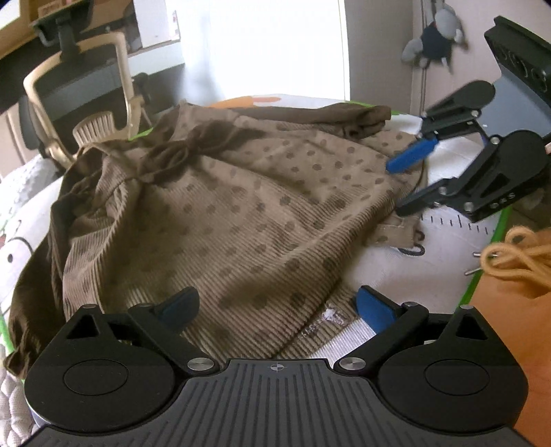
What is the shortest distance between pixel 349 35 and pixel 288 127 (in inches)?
22.92

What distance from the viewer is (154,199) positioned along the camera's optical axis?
23.0cm

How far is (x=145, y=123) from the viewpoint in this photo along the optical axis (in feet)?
3.287

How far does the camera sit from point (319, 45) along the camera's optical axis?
67.6 cm

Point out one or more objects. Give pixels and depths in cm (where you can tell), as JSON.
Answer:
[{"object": "soft toy", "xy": [434, 41], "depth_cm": 73.7}, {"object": "beige office chair", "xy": [86, 103]}, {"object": "white printed sheet", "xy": [434, 248], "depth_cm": 16.7}, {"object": "green strip", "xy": [496, 237], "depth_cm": 16.2}]

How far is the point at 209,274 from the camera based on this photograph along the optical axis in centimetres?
17.2

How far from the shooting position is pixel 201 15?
3.079 feet

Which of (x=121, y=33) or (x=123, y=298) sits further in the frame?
(x=121, y=33)

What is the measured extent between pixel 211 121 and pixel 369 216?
0.208m

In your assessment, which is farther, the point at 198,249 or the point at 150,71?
the point at 150,71

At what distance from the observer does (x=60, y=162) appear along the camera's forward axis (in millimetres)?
818

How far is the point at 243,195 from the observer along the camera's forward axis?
227 millimetres

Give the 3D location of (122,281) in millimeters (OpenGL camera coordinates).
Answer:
(-117, -43, -167)

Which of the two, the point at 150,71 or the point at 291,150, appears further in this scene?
the point at 150,71

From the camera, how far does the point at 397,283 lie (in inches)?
6.07

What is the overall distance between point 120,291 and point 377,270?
185 mm

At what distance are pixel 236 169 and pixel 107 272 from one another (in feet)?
0.493

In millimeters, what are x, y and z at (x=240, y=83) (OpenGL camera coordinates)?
(-171, 659, -1065)
